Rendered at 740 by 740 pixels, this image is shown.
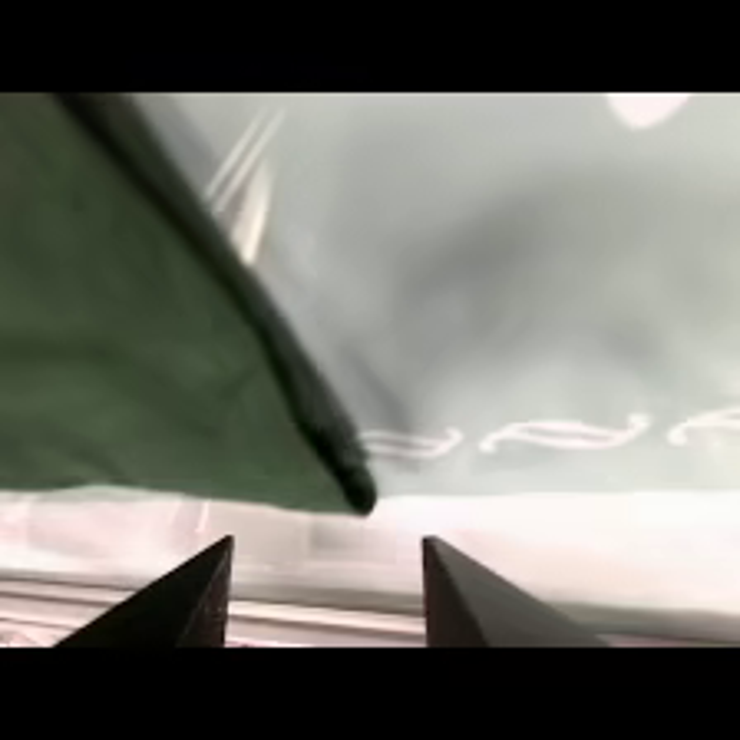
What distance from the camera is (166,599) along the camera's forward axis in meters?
0.150

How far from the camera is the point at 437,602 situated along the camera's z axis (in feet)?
0.587

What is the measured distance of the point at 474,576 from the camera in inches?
6.51

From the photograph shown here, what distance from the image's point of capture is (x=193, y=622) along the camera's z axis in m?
0.153

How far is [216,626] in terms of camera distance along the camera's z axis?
0.178m

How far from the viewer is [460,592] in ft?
0.521

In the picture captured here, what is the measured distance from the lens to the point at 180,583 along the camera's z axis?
0.160m
